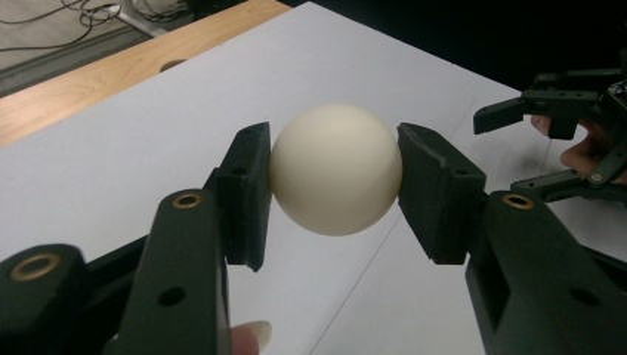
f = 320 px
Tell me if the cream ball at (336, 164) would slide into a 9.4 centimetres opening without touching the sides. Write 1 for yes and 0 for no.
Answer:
1
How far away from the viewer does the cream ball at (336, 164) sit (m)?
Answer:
0.099 metres
